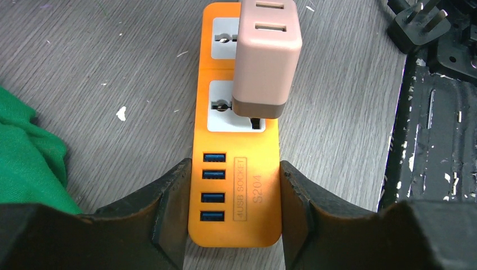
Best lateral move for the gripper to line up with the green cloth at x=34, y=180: left.
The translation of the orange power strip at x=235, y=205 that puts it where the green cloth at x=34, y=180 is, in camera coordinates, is 10.0 centimetres left, 1.4 centimetres up and 0.6 centimetres back.
